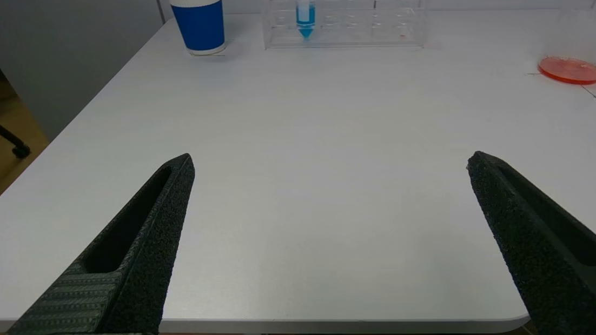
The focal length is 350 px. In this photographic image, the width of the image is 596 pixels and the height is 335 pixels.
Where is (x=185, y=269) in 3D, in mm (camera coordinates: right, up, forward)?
(-77, -70, 240)

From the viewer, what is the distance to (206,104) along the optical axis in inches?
16.05

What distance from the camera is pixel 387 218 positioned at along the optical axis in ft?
0.866

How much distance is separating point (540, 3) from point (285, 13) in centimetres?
48.4

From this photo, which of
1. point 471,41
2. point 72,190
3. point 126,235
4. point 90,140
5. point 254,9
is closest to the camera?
point 126,235

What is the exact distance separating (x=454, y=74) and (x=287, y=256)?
1.096 ft

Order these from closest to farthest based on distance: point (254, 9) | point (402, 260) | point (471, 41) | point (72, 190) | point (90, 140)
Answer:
point (402, 260)
point (72, 190)
point (90, 140)
point (471, 41)
point (254, 9)

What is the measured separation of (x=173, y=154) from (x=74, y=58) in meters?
0.698

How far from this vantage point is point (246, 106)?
0.402 meters

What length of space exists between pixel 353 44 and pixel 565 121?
0.290 metres

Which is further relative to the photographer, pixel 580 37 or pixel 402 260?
pixel 580 37

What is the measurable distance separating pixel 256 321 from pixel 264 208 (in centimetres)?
9.2

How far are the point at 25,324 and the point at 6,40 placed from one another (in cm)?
103.4

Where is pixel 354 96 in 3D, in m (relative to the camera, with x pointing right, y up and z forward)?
(0.067, 0.083, 0.408)

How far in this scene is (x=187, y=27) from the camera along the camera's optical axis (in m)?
0.500

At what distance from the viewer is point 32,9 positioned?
77.0cm

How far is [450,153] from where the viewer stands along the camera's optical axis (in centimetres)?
31.8

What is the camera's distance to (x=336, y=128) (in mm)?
359

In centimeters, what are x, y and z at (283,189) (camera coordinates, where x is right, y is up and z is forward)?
(-1.2, -1.9, 29.5)

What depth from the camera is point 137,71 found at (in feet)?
1.594

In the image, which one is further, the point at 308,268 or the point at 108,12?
the point at 108,12

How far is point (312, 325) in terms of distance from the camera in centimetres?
20.8

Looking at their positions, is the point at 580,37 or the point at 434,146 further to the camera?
the point at 580,37
